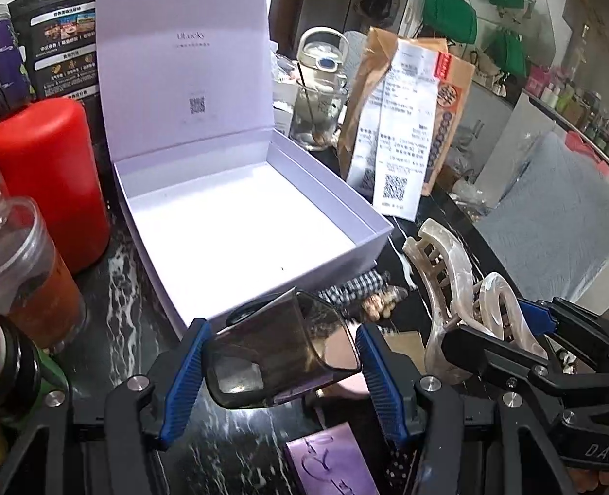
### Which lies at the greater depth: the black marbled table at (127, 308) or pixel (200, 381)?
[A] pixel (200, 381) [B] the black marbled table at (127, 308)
B

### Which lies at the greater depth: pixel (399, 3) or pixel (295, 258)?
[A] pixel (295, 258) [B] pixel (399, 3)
B

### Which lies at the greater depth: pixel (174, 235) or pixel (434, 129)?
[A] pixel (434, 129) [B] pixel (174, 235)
A

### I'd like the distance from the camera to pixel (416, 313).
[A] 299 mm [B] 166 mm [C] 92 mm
A

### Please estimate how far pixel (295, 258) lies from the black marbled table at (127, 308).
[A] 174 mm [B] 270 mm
A

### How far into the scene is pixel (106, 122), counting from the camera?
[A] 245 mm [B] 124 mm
A

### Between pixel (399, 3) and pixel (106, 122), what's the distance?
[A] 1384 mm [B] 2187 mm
B

